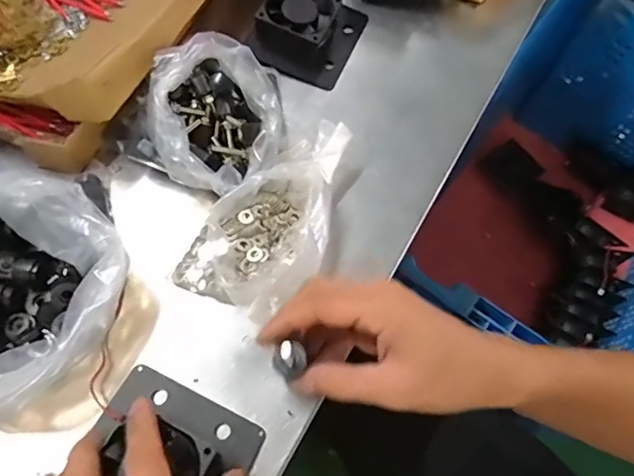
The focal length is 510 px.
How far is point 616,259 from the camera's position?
0.826 metres

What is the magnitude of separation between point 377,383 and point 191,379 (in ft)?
0.432

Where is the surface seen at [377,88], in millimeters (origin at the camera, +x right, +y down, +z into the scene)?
(54, -133, 452)

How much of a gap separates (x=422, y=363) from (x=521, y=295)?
62.3 cm

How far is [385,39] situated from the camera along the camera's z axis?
47.7 cm

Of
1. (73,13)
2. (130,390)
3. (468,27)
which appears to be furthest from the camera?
(468,27)

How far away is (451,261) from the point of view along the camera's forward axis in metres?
0.889

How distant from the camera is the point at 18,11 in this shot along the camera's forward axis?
1.364ft

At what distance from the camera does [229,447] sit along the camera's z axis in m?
0.322

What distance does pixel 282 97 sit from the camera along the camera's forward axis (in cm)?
43.7

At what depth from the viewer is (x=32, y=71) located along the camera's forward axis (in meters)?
0.426

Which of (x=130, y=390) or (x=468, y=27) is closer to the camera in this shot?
(x=130, y=390)

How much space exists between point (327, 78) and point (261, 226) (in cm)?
15.8

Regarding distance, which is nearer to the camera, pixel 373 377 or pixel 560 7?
pixel 373 377

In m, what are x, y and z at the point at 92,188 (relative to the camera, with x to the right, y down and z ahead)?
(-0.167, -0.037, 0.377)

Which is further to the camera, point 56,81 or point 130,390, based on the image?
point 56,81

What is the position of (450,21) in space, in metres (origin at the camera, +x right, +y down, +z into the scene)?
(0.133, -0.216, 0.506)

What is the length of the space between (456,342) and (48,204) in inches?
10.86

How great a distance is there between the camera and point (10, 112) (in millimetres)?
400

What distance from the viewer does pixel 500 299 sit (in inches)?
33.43

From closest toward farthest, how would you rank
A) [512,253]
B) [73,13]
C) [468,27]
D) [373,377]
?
1. [373,377]
2. [73,13]
3. [468,27]
4. [512,253]

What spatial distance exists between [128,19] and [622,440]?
49.0 centimetres

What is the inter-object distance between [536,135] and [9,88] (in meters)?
0.877
